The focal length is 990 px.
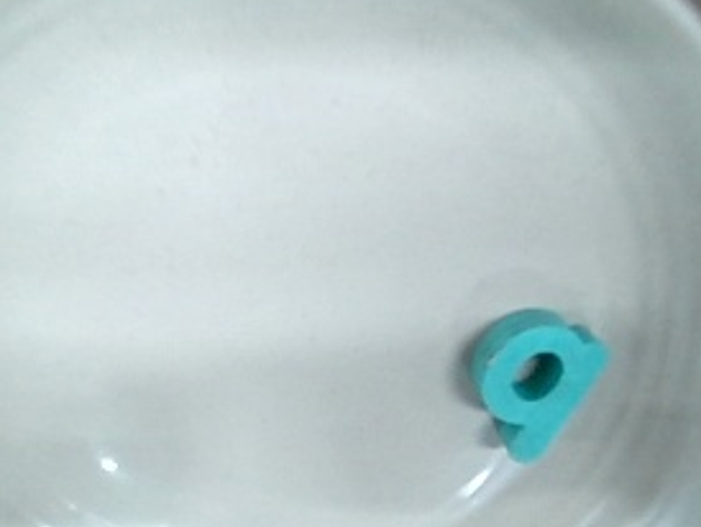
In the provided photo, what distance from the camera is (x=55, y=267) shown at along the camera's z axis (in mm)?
187

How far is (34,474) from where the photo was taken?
0.674 feet

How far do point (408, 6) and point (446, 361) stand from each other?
75 mm

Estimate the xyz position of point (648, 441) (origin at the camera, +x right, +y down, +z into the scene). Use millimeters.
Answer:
(63, 38, 213)

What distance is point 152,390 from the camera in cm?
20.2

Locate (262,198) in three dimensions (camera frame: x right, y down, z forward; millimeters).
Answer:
(-17, -12, 187)

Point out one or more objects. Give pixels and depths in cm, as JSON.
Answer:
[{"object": "beige plate", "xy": [126, 177], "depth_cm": 18.1}]

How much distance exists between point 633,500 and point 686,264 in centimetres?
5.7

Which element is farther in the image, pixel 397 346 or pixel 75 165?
pixel 397 346

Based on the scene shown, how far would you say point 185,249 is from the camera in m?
0.189

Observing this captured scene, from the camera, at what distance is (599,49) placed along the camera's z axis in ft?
0.565

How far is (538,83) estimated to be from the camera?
18.0 cm

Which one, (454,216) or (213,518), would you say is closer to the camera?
(454,216)

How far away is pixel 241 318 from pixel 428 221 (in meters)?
0.042

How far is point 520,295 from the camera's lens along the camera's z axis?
7.97 inches

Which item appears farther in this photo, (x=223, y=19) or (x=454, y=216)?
(x=454, y=216)

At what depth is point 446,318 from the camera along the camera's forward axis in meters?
0.203
